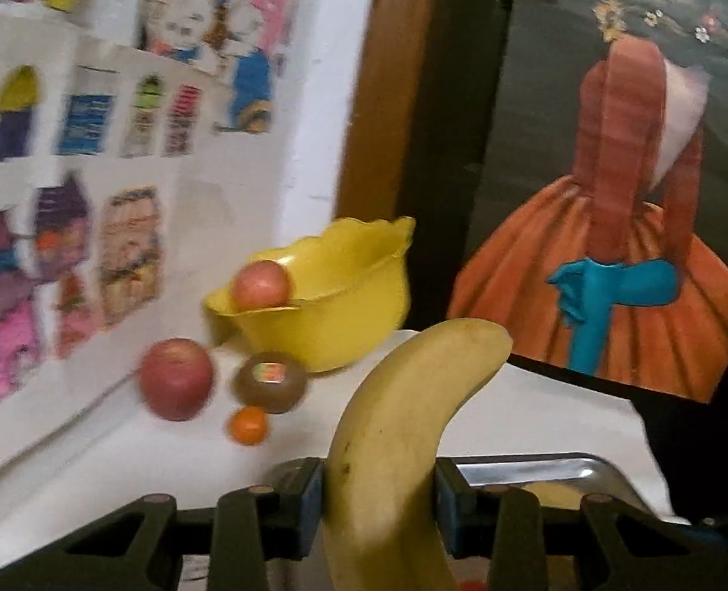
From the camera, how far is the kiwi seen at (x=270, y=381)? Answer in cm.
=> Maybe 38.9cm.
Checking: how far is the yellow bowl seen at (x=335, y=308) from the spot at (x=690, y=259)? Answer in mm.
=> About 709mm.
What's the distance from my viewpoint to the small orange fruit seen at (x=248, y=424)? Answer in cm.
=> 35.6cm or so.
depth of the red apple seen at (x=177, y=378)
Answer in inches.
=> Close to 13.9in.
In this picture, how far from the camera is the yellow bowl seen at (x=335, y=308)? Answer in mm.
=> Around 406mm.
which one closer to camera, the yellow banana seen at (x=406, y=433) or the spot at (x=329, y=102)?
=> It's the yellow banana seen at (x=406, y=433).
